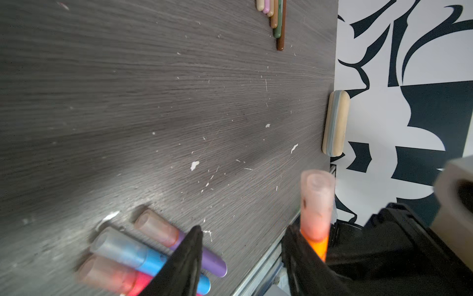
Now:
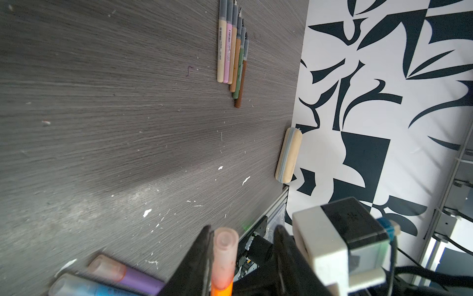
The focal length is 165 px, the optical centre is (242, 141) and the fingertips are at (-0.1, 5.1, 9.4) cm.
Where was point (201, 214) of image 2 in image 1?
[252, 180]
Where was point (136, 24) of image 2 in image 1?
out of view
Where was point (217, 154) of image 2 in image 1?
[263, 107]
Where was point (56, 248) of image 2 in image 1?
[95, 190]
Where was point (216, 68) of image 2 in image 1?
out of view
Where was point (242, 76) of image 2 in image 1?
[283, 8]
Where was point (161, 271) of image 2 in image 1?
[216, 245]
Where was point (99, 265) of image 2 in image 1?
[147, 220]
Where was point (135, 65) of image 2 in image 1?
out of view
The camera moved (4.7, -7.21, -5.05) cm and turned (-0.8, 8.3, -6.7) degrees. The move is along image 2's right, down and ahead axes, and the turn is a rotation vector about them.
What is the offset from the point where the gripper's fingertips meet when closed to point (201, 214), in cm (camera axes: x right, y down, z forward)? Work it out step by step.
In image 1: (252, 180)
Lens distortion: small, but non-square pixels can throw off triangulation
Depth: about 29.8 cm
Right of the camera: about -7.3 cm
Down from the camera: about 12.3 cm
From the fingertips = (right, down, depth) - fingertips = (-7.3, 12.3, 29.8) - (-0.1, 5.1, 9.4) = (-7.2, 7.2, 20.4) cm
Would the fingertips close on that exact spot? no
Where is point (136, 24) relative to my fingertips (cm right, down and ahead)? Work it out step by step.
In image 1: out of view, so can't triangulate
Depth: about 16.4 cm
Right of the camera: about -10.6 cm
Down from the camera: about -10.9 cm
From the fingertips = (right, down, depth) - fingertips = (-10.6, -10.9, 16.4) - (-0.1, 5.1, 9.4) = (-10.5, -16.0, 7.0) cm
Would the fingertips close on that exact spot? no
